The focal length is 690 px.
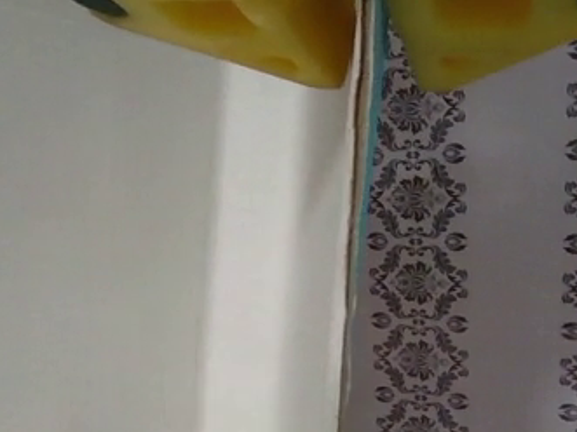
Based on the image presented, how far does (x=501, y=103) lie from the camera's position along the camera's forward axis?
17.34 inches

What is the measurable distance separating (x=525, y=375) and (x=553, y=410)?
3.1cm

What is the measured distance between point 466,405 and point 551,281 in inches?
4.36

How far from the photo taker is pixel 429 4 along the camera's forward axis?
7.3 centimetres

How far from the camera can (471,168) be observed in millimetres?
455

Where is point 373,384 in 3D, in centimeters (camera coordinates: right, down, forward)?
(6.5, 12.8, 51.0)

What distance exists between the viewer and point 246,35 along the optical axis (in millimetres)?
91

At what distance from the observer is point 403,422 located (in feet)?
1.660

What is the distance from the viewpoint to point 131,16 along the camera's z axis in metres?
0.089

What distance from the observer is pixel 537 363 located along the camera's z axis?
1.500 ft

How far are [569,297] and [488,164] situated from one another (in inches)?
4.00

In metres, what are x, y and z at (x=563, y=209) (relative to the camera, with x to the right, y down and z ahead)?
(0.175, -0.004, 0.435)

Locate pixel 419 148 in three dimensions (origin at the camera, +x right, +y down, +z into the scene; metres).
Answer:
(0.088, -0.044, 0.466)

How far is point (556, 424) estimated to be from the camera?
1.503 ft

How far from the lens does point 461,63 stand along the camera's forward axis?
0.292ft

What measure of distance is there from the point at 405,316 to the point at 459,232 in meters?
0.073

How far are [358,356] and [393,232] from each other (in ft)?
0.330

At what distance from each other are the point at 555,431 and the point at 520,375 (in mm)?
47
